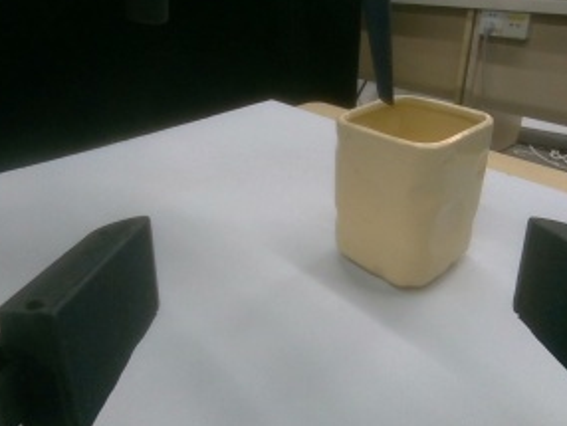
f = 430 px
estimated width of the cup @ x=411, y=187: 9.7 cm
the cup @ x=411, y=187 camera range: 25.4 cm
estimated depth of the handle @ x=377, y=30: 23.1 cm
